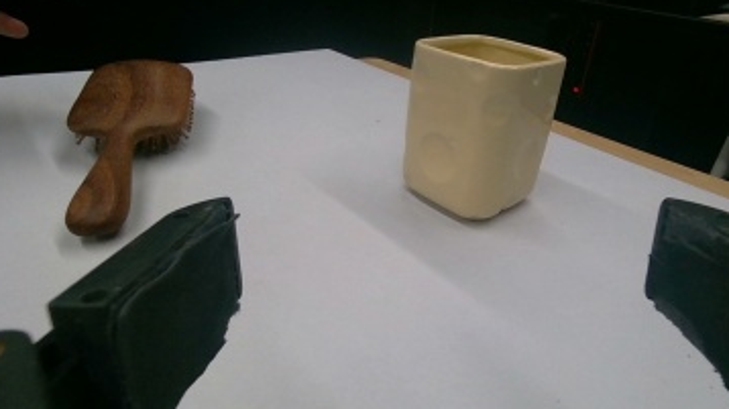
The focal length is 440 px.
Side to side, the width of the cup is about ten centimetres.
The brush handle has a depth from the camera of twenty-five centimetres.
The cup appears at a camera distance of twenty-five centimetres.
